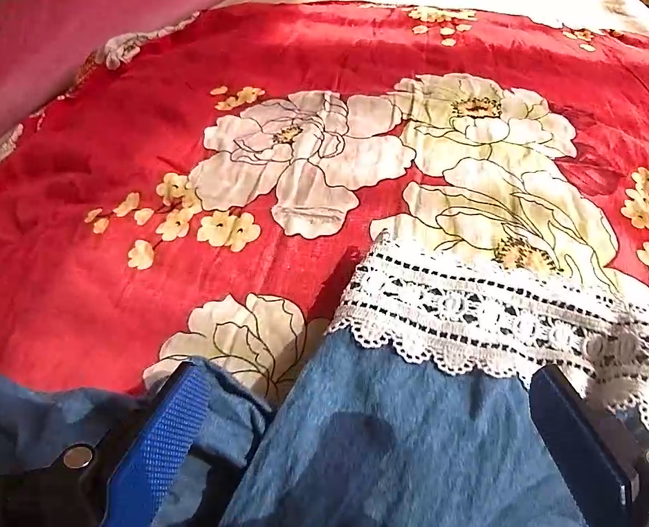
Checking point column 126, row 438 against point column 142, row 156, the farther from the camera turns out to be point column 142, row 156.
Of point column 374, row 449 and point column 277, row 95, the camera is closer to point column 374, row 449.
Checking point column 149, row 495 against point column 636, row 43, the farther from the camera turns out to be point column 636, row 43.
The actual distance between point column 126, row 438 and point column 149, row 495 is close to 1.3 cm.
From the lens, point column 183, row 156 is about 31.1 cm away.
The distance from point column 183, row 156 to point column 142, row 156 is 3.8 cm.
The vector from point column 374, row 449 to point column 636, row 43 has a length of 56.8 cm.
